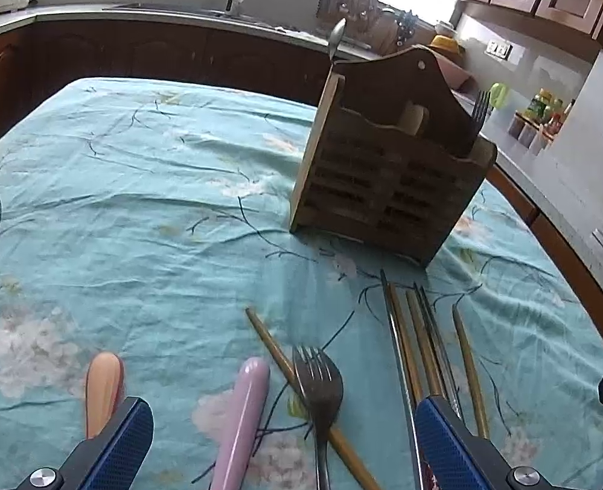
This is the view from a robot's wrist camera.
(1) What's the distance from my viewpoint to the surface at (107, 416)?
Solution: Its depth is about 16.0 centimetres.
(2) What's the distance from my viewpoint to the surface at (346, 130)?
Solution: Its depth is about 29.7 centimetres.
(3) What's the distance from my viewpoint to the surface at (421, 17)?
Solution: Its depth is about 188.6 centimetres.
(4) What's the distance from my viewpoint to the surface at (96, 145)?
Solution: Its depth is about 37.5 centimetres.
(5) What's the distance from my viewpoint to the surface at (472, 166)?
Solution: Its depth is about 30.9 centimetres.
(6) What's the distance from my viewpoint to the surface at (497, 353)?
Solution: Its depth is about 31.4 centimetres.
